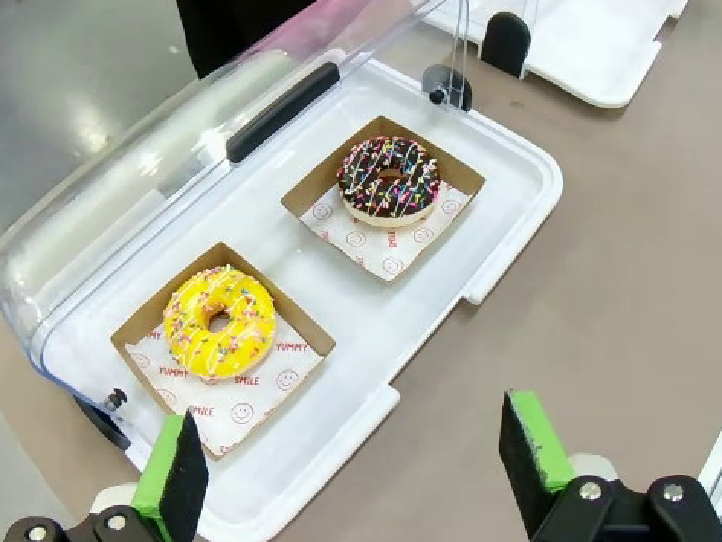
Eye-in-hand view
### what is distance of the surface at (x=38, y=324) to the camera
11.3 inches, roughly.

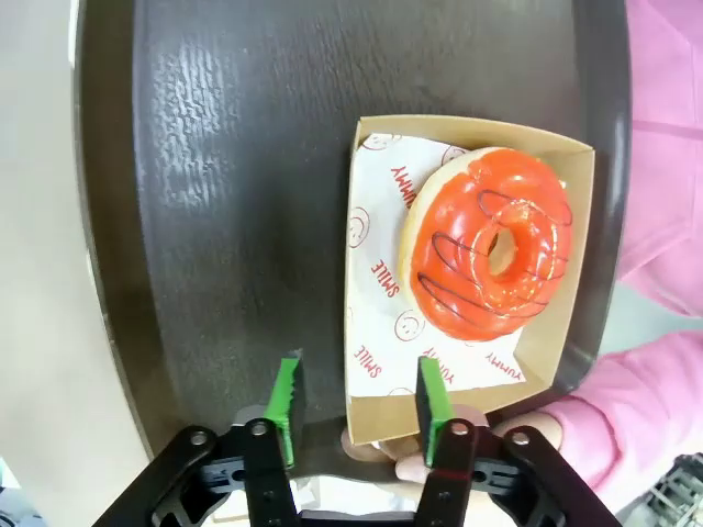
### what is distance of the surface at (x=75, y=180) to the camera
11.7 inches, roughly.

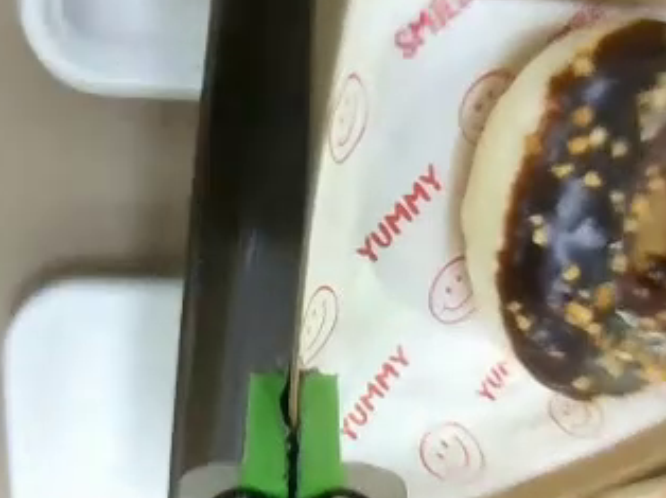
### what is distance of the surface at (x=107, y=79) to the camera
14.0 inches, roughly.

